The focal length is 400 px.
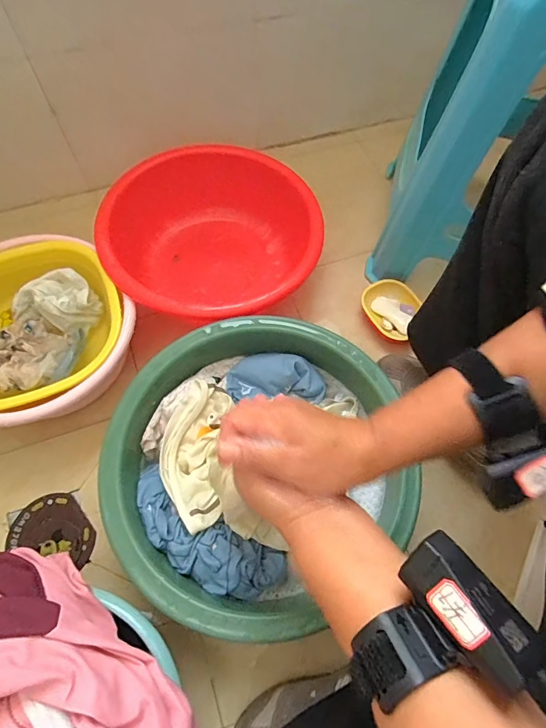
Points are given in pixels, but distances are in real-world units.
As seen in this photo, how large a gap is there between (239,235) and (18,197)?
1.609 ft

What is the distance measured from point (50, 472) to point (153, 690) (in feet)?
1.186

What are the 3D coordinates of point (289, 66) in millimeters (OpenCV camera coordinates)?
(48, -853, 1139)

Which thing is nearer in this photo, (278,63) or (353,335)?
(353,335)

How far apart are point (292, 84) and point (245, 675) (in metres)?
1.433

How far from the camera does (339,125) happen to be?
133.9cm

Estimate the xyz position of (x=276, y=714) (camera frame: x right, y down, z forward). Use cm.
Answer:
(0.4, 39.2, 44.6)

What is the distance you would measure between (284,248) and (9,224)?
1.959 ft

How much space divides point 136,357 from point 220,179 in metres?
0.375

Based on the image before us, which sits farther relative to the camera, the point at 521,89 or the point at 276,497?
the point at 521,89

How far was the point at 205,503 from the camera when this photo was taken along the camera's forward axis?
48.1 cm

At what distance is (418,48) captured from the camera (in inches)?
38.63

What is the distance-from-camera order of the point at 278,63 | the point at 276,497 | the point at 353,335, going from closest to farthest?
1. the point at 276,497
2. the point at 353,335
3. the point at 278,63

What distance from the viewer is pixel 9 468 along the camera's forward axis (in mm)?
610

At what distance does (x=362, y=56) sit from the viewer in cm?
105.4

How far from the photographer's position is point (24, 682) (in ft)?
1.037

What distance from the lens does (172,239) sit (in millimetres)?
792

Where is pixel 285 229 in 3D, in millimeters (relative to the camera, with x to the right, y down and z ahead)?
(25, -265, 781)

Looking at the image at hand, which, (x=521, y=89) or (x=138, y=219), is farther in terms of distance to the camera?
(x=138, y=219)

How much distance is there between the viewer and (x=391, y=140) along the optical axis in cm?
95.0

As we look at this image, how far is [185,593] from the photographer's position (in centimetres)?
41.7

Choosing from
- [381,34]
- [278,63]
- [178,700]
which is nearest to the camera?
[178,700]

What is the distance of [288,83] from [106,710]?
1.447m
